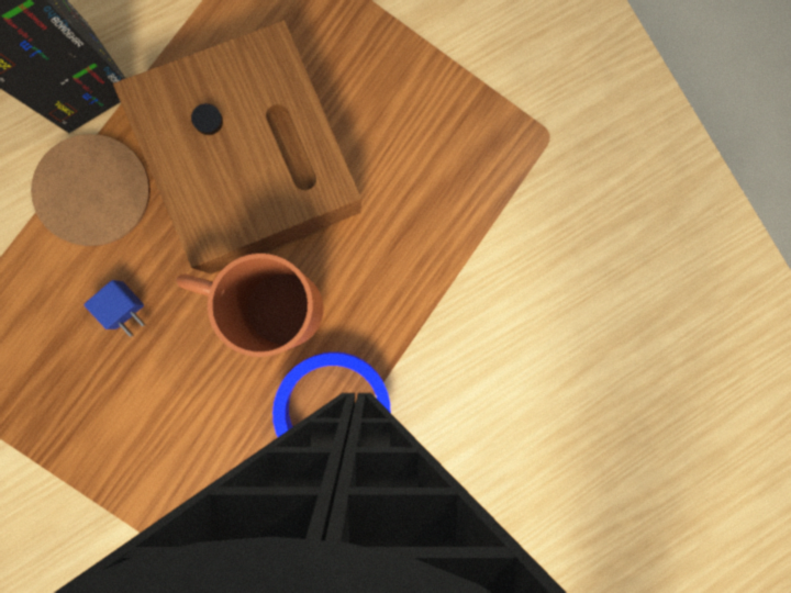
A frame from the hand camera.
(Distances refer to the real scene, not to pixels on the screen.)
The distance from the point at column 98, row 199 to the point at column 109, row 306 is 9.4cm.
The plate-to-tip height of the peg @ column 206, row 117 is 0.6cm.
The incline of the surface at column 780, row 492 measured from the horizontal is 0°.
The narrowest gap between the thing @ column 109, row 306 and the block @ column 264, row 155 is 5.9cm.
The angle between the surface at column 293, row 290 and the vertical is 90°.
